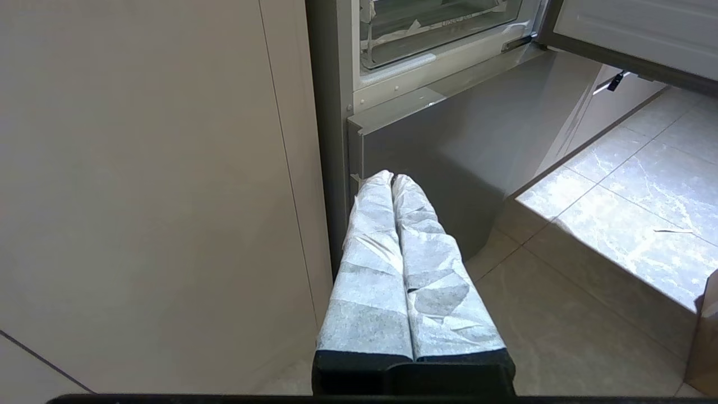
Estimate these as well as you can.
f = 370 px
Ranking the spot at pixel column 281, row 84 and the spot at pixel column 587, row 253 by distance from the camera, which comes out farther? The spot at pixel column 587, row 253.
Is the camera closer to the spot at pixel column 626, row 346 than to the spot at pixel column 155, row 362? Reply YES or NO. NO.
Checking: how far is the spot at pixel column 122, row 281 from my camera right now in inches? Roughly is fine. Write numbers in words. Twenty-two inches.
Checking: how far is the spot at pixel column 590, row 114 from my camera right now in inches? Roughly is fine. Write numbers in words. Sixty-three inches.
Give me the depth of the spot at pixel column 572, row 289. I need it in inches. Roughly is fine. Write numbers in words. Fifty-one inches.
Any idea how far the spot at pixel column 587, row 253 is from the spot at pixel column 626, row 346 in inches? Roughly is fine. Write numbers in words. Fifteen inches.
